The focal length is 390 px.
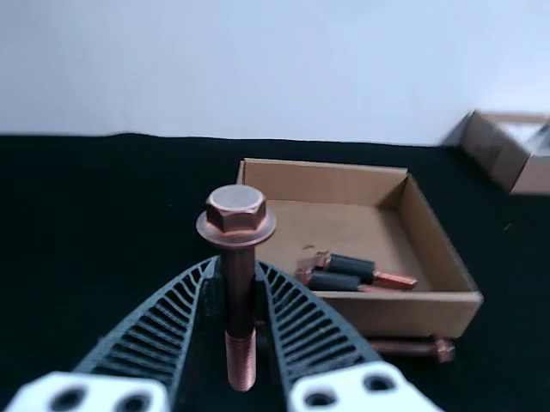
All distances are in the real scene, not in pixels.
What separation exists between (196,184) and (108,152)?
15.0 centimetres

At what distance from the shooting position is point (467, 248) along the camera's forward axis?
333mm

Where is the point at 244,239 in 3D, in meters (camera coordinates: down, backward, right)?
(0.010, -0.105, -0.008)

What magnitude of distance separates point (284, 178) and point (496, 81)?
1.047ft

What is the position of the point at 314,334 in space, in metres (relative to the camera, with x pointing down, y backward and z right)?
(0.031, -0.092, 0.009)

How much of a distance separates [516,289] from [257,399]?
0.685 ft

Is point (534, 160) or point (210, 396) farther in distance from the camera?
point (534, 160)

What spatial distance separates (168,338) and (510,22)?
1.765ft

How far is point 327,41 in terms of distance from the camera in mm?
453

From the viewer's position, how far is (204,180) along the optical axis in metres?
0.433

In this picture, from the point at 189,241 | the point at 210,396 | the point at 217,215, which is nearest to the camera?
the point at 217,215

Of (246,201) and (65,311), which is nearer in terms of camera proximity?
(246,201)

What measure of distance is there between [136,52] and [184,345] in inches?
18.21

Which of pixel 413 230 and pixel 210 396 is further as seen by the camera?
pixel 413 230

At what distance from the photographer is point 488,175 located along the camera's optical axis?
0.449 metres

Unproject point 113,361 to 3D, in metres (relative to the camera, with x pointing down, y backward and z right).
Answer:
(0.035, -0.086, -0.035)

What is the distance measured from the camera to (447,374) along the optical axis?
239 mm

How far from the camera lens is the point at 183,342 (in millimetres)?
91

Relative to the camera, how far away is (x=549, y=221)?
1.197 ft

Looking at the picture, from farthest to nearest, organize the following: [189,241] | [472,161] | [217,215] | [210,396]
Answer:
[472,161] > [189,241] > [210,396] > [217,215]

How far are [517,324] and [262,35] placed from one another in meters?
0.382

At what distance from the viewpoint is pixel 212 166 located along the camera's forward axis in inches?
18.25

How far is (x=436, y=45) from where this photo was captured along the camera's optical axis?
1.507 ft
